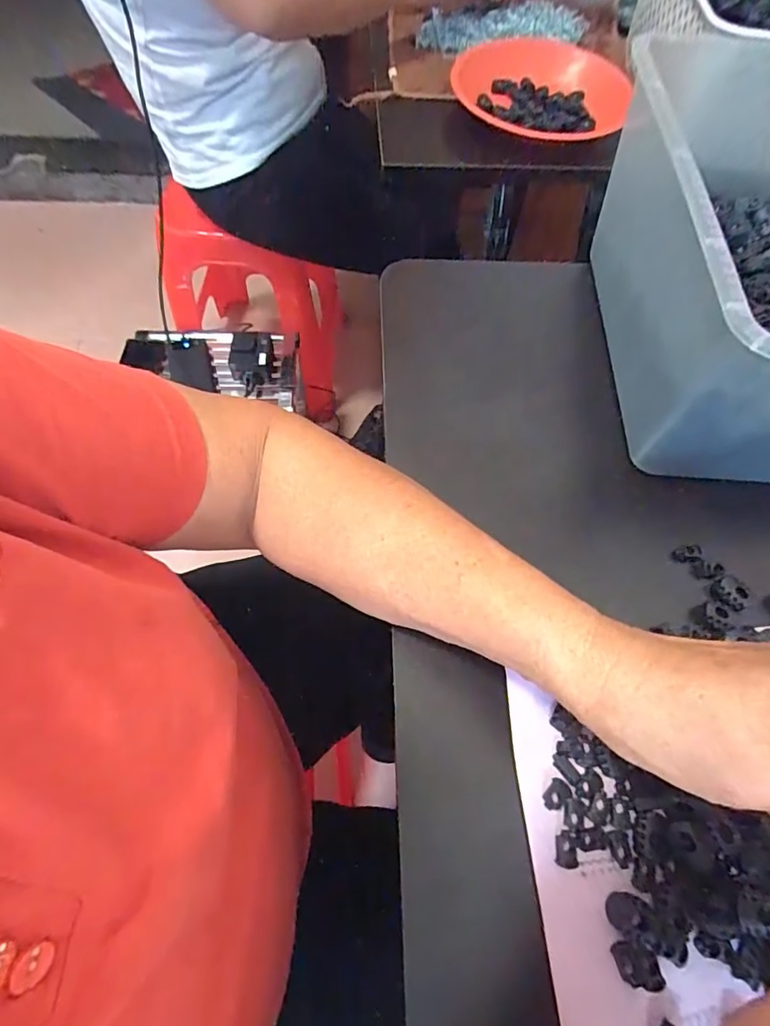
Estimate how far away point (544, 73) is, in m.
0.528
